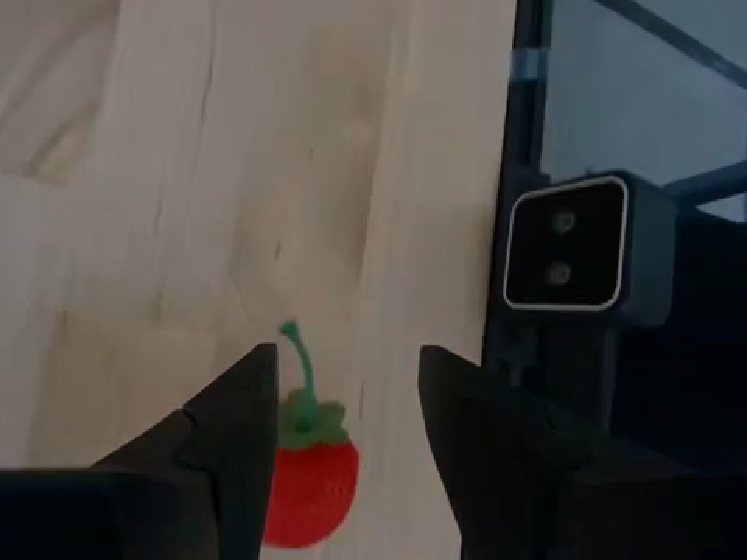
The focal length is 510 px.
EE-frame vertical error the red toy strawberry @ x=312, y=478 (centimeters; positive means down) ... 3.8
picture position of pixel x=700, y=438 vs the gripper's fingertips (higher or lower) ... lower
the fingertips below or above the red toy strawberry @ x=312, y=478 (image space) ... above
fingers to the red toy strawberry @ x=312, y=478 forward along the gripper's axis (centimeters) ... 1.1
